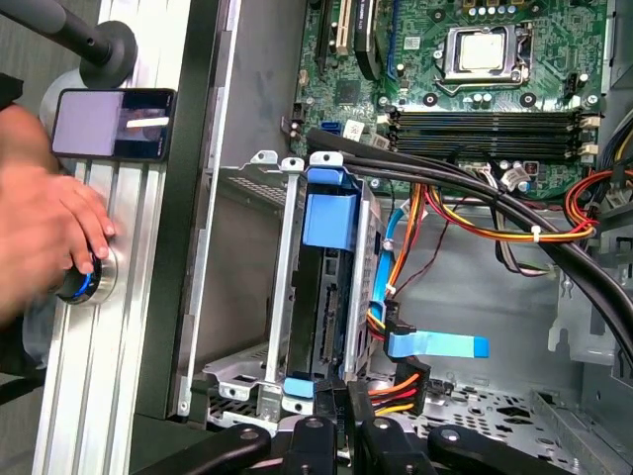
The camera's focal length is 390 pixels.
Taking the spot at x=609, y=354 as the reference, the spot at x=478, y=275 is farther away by 8.0 cm.
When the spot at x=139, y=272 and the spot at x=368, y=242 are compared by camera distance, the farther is the spot at x=139, y=272.
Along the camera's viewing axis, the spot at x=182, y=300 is 19.7 cm out.
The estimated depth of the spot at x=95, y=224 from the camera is 40.2 cm.
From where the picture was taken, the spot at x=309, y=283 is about 19.8 cm away.
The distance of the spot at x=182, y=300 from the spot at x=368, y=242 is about 10.3 cm.
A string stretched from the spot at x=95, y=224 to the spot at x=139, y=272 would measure 6.7 cm.
